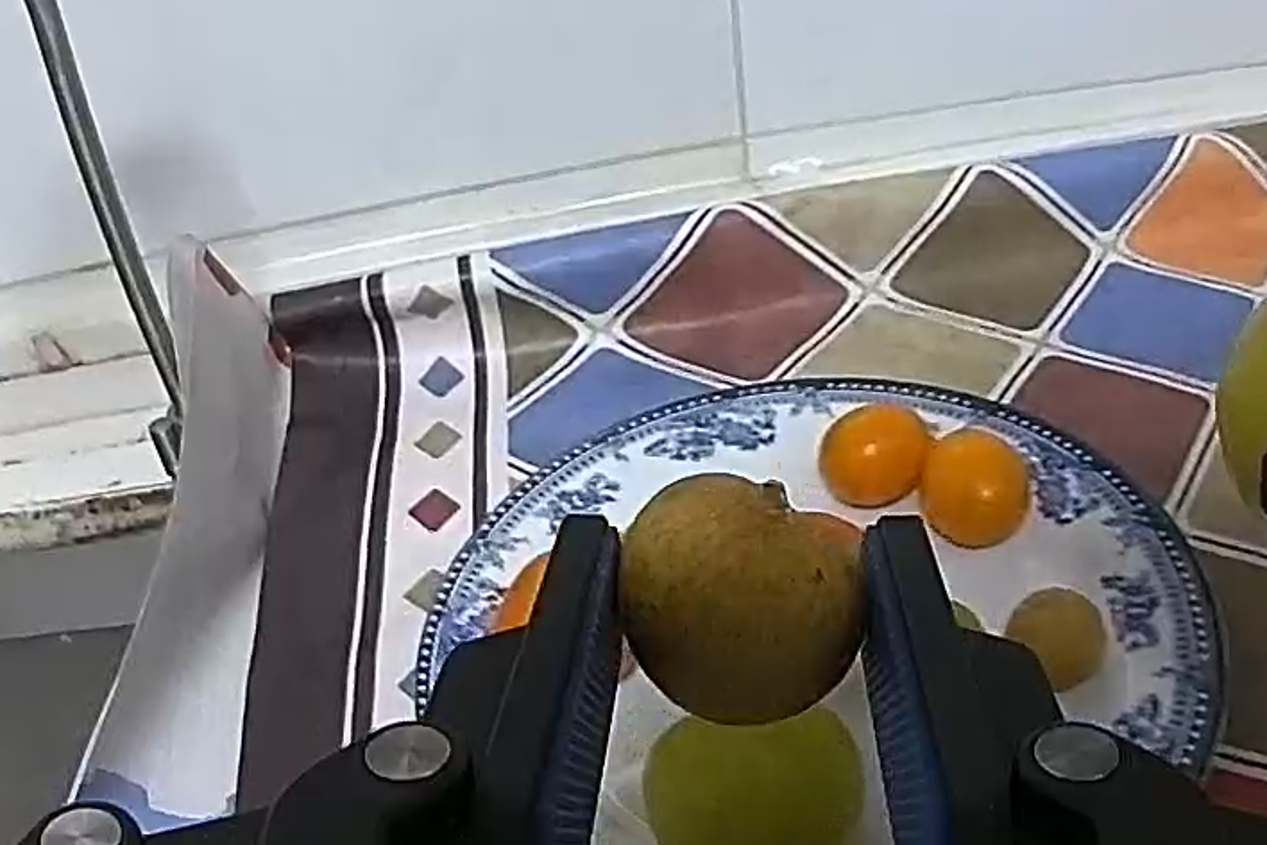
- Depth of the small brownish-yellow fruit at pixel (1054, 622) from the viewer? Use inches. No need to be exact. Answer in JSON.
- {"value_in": 11}
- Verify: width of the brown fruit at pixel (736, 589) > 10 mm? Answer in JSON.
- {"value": true}
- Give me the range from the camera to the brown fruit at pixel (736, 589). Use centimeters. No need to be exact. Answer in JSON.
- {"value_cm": 11}
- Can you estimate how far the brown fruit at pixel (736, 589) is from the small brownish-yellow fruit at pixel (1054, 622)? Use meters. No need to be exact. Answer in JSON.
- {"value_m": 0.19}
